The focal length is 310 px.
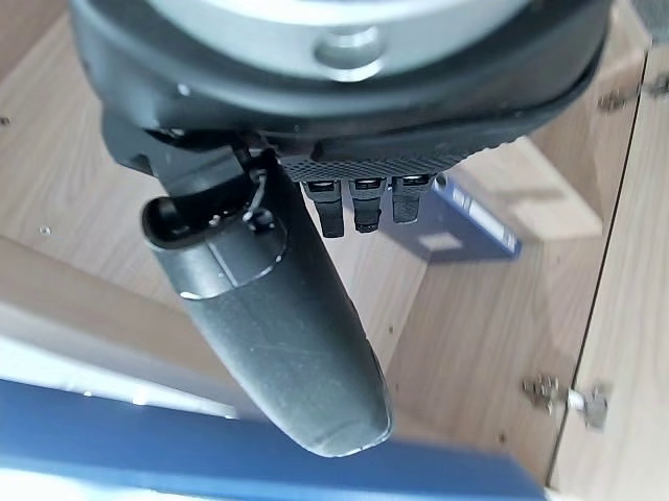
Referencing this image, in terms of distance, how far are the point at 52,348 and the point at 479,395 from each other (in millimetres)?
521

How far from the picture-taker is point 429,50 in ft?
0.147

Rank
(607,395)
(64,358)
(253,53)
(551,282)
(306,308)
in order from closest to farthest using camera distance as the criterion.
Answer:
1. (253,53)
2. (306,308)
3. (64,358)
4. (607,395)
5. (551,282)

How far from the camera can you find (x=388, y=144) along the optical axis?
0.066 m

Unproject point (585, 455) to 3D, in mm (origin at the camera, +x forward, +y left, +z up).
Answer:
(368, -296, -227)

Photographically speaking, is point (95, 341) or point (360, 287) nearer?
point (95, 341)

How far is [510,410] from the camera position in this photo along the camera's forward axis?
1.461 feet

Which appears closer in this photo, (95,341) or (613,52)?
(95,341)

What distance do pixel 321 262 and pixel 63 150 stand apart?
54.1 centimetres

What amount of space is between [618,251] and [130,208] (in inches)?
27.25

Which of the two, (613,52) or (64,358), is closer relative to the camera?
(64,358)

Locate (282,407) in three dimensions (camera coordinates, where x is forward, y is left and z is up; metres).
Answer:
(0.071, 0.011, -0.033)

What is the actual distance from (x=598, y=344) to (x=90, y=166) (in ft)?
2.376

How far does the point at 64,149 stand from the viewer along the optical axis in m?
0.435

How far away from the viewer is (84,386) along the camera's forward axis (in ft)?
0.471

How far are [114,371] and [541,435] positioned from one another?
480 mm

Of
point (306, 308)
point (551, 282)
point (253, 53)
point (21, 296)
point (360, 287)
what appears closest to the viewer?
point (253, 53)

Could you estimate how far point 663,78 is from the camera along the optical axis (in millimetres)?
496

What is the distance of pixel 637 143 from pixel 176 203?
675mm

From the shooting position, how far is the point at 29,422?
0.119m

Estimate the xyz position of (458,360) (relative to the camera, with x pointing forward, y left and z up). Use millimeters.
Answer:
(545, -215, -171)

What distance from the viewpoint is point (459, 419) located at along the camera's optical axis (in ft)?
1.624

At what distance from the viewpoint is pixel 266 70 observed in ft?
0.147
